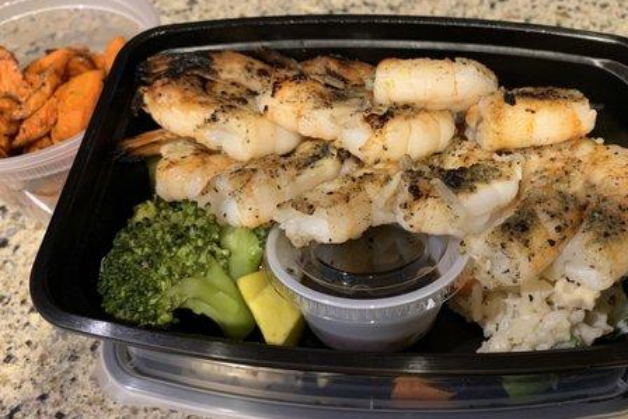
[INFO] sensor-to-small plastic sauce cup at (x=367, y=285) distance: 350 mm
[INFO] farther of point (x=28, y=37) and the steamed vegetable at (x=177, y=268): Point (x=28, y=37)
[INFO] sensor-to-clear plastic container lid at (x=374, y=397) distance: 353 mm
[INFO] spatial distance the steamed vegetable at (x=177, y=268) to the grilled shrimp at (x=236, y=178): 38 mm
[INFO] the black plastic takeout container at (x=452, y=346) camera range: 375 mm
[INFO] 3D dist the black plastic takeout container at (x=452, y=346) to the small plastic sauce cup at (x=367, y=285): 46 mm
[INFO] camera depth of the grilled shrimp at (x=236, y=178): 361 mm
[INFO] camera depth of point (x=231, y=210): 361 mm
